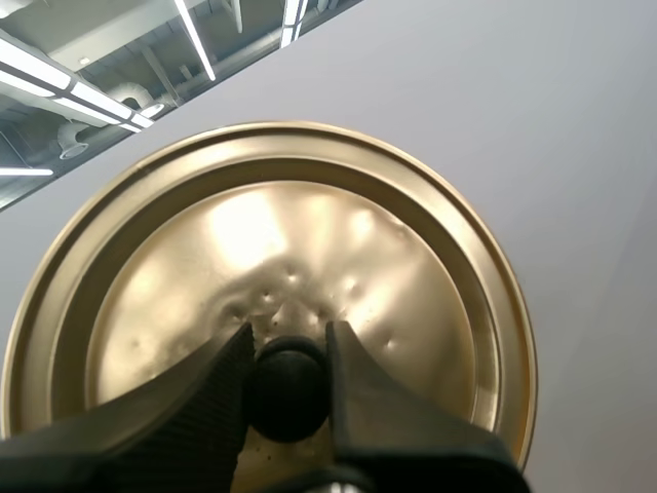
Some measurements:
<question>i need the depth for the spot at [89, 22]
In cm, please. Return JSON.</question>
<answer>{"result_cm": 201.1}</answer>
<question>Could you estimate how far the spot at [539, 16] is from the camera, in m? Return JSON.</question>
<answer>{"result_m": 0.432}</answer>
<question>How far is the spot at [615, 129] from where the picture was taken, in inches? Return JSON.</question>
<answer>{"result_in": 18.4}</answer>
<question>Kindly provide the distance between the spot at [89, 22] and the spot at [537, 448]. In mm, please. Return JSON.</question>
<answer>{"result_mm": 2550}</answer>
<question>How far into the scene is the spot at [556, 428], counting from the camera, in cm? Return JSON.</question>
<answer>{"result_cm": 52.6}</answer>
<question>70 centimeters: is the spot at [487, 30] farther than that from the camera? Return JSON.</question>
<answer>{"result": false}</answer>
